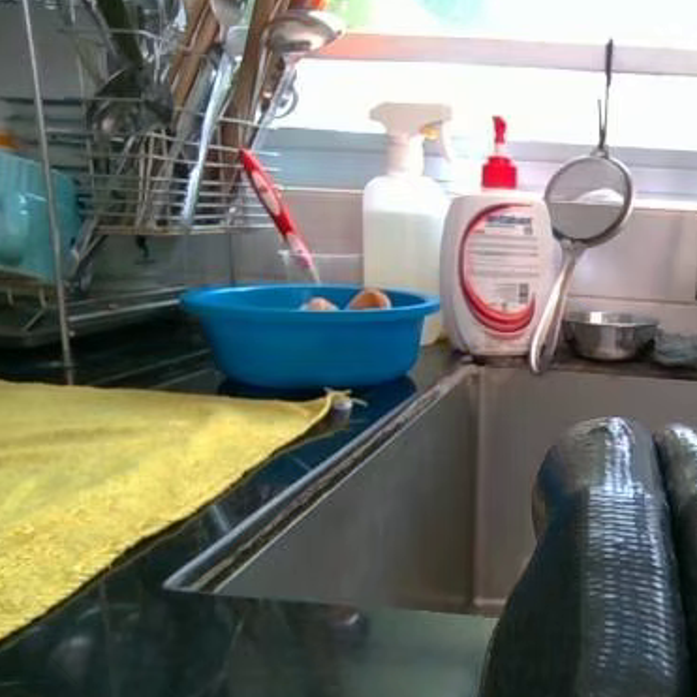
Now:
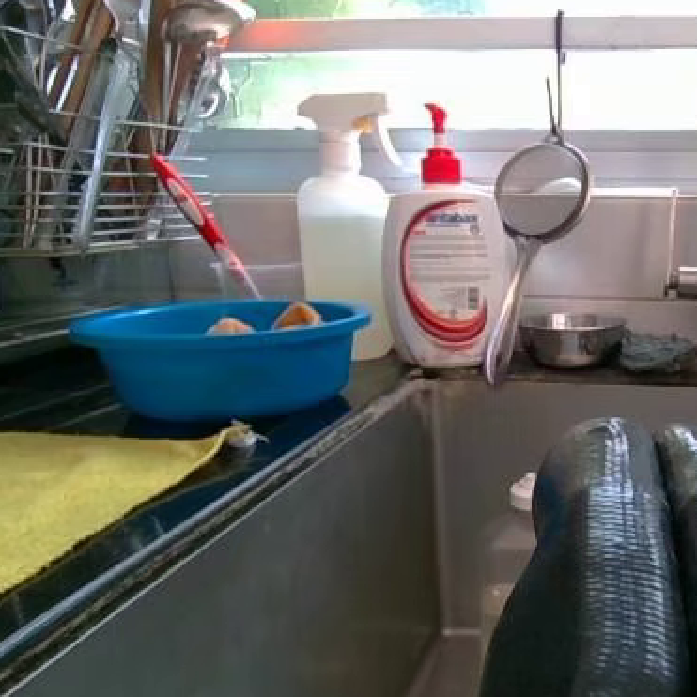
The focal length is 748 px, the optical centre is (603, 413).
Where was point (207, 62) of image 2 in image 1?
[288, 68]
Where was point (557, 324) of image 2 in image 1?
[595, 320]
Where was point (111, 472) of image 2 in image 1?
[241, 423]
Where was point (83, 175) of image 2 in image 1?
[188, 164]
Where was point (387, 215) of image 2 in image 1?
[448, 214]
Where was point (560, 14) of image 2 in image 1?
[611, 42]
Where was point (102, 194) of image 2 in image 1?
[202, 182]
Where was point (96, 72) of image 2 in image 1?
[202, 72]
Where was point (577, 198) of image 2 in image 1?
[621, 207]
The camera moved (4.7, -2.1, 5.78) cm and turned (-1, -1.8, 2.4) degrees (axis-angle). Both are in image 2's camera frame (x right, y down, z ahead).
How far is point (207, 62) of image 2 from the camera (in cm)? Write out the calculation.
In image 1: (288, 68)
Lens distortion: too large to triangulate
Estimated depth: about 55.4 cm
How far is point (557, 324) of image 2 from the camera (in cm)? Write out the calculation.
In image 1: (595, 320)
Lens distortion: small
With the camera's turn undone = (595, 320) rotated by (1, 1.8, -2.4) degrees = (614, 307)
Parallax in x = 614 - 557 = 57 px
Pixels from centre = 614 - 603 = 11 px
Depth = (focal length * move right - pixels from centre * move ahead) / parallax = (748 * 4.7 - 11 * 5.78) / 57 = (3515.6 - 63.58) / 57 = 3452.02 / 57 = 60.6 cm
